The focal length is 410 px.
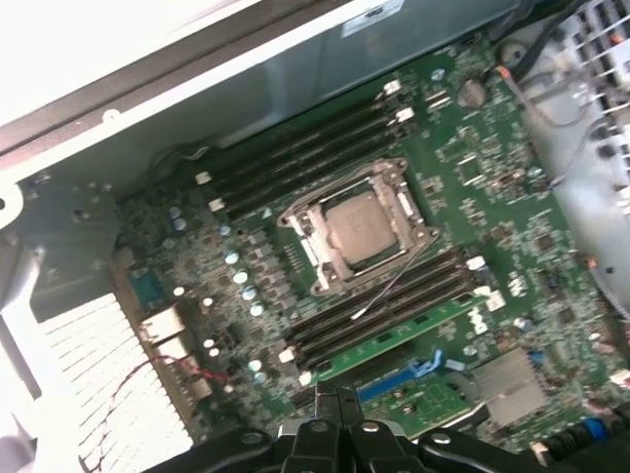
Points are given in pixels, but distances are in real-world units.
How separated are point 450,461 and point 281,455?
0.042 metres

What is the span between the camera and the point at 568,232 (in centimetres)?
30.3

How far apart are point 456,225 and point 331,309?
0.362 feet

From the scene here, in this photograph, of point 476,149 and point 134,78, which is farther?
point 476,149

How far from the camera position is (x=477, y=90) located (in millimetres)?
289

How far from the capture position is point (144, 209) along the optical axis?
0.949 ft

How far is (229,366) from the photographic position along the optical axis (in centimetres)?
29.4

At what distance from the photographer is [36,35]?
29.3cm

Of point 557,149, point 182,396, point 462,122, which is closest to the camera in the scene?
point 182,396

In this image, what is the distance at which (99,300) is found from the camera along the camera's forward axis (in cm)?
23.8

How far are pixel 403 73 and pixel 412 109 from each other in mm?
26

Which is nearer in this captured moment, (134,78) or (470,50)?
(134,78)

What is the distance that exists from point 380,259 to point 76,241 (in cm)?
19.2

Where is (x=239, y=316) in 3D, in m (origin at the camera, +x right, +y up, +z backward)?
(-0.055, -0.058, -0.296)

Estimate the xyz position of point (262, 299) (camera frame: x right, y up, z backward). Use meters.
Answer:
(-0.038, -0.045, -0.295)

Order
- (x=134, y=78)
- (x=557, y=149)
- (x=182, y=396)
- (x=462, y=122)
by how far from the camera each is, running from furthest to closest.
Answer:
(x=557, y=149) → (x=462, y=122) → (x=182, y=396) → (x=134, y=78)

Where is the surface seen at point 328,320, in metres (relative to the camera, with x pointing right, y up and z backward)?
(0.010, -0.061, -0.295)

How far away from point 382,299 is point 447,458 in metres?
0.202

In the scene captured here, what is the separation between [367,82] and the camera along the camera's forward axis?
0.946 ft

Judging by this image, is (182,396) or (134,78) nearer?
(134,78)

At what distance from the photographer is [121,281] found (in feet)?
0.884

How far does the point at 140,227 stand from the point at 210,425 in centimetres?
15.0

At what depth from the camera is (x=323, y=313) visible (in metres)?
0.294
